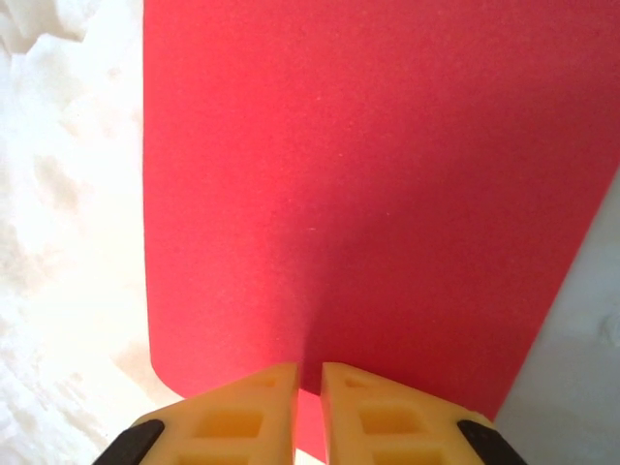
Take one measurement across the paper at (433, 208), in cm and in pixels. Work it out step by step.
True size ≈ 10.1 cm
Opposite edges: (143, 208), (597, 208)
Apparent size = 597 − 143 = 454 px
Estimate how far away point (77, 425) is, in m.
0.163
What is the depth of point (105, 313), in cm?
12.8
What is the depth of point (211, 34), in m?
0.080
